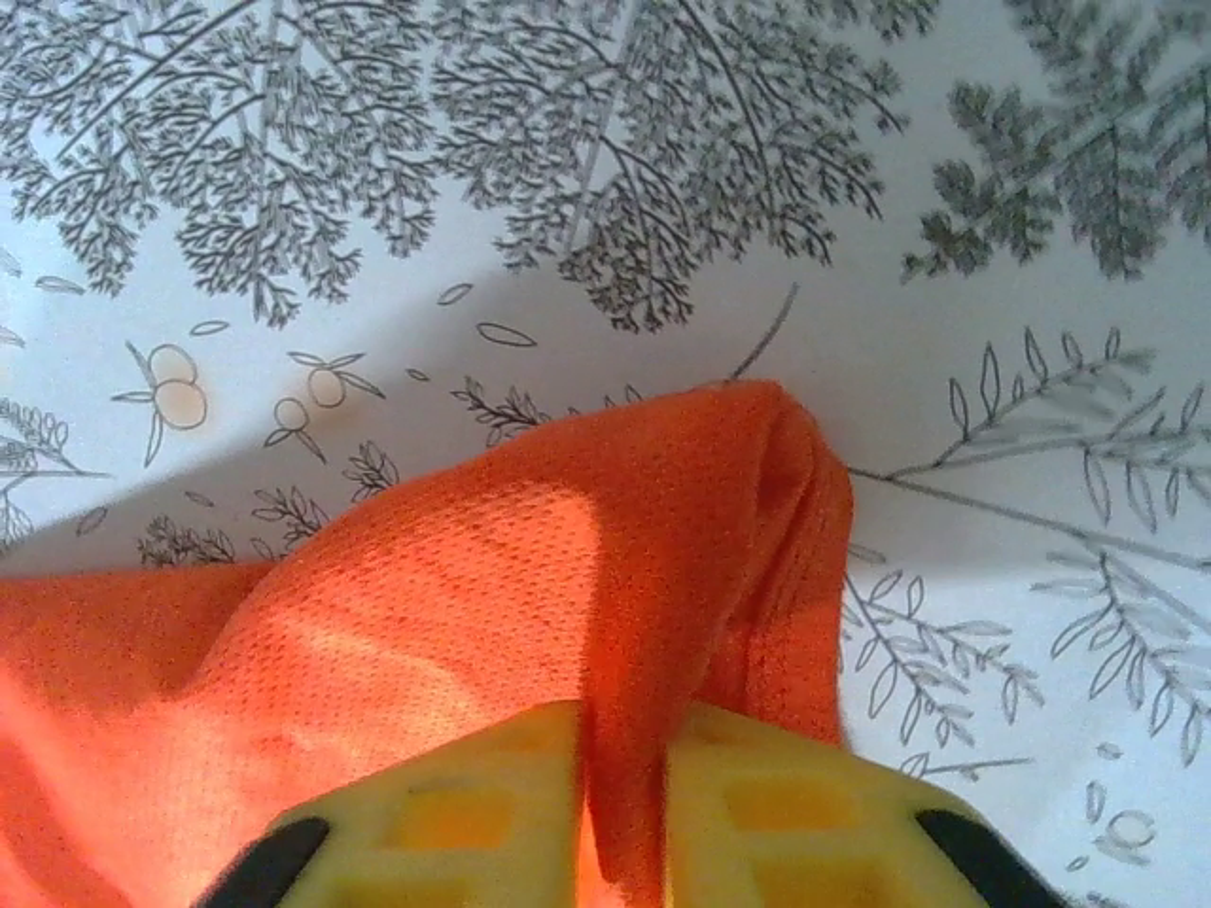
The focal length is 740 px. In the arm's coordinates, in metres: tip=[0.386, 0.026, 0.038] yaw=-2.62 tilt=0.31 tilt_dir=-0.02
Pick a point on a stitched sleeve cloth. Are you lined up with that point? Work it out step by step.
Stitched sleeve cloth: at (636, 558)
Spot straight below the gripper: (661, 632)
Offset right in the image ≈ 0.001 m
Offset up in the image ≈ 0.022 m
Image right, in the arm's axes = (cos(yaw), sin(yaw)) = (cos(-2.62), sin(-2.62)) = (-0.867, -0.498)
Image up, in the arm's axes = (-sin(yaw), cos(yaw)) = (0.498, -0.867)
Move = offset right · image right + offset up · image up = 0.001 · (-0.867, -0.498) + 0.022 · (0.498, -0.867) = (0.010, -0.020) m
Target = tip + move = (0.386, 0.026) + (0.010, -0.020) = (0.396, 0.006) m
Length of the move = √(0.010² + (-0.020)²) = 0.022 m
Lined up (within 0.02 m)? 0.022 ≥ 0.02, so no
